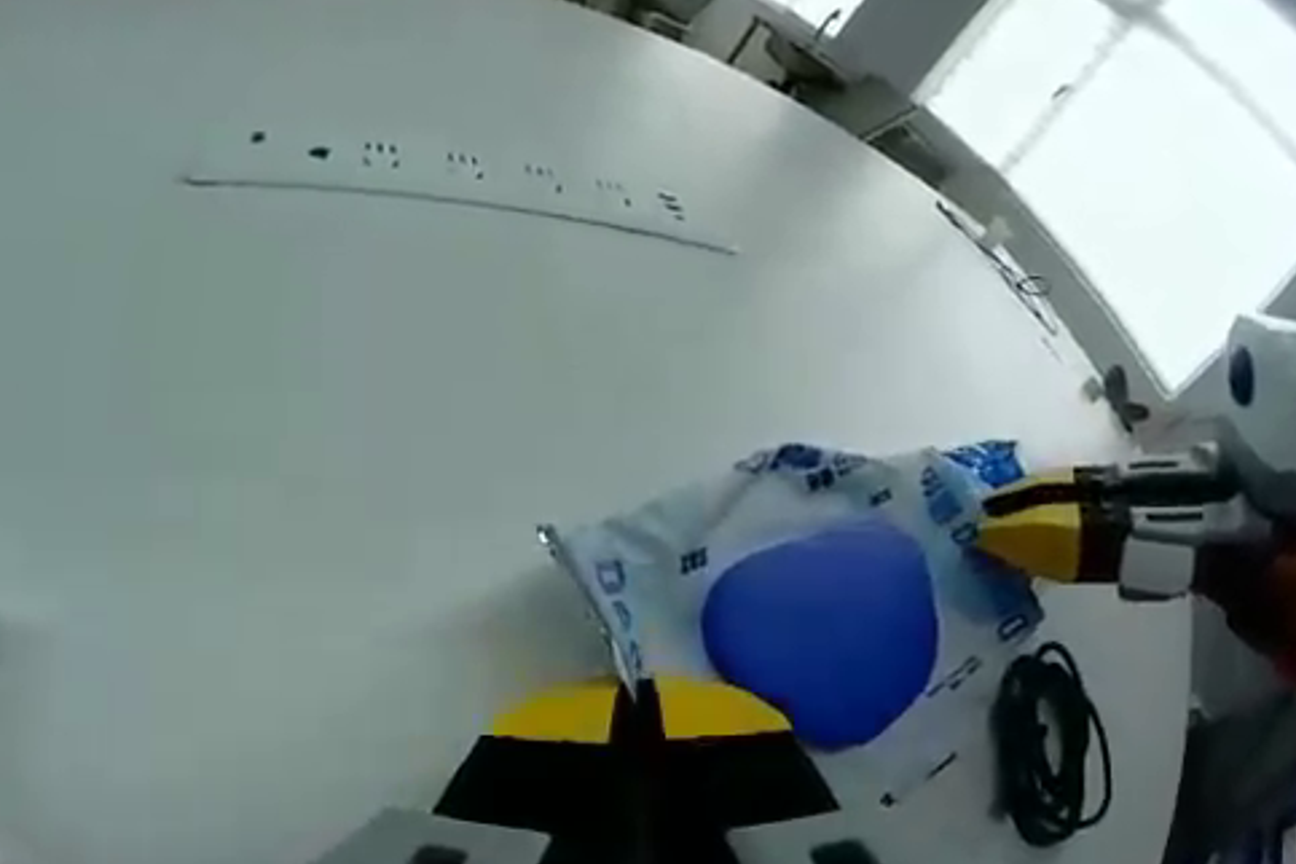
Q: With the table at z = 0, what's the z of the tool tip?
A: I'd estimate 20 millimetres.
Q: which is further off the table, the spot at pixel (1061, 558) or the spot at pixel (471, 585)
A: The spot at pixel (1061, 558) is higher.
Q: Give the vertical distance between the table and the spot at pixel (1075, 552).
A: Its height is 73 millimetres.
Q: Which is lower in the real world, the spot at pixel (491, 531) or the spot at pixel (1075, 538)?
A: The spot at pixel (491, 531) is lower.
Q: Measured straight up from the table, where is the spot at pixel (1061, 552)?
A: It's 68 millimetres up.
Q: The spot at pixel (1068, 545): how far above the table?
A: It's 72 millimetres up.
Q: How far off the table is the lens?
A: The camera is at 134 millimetres.
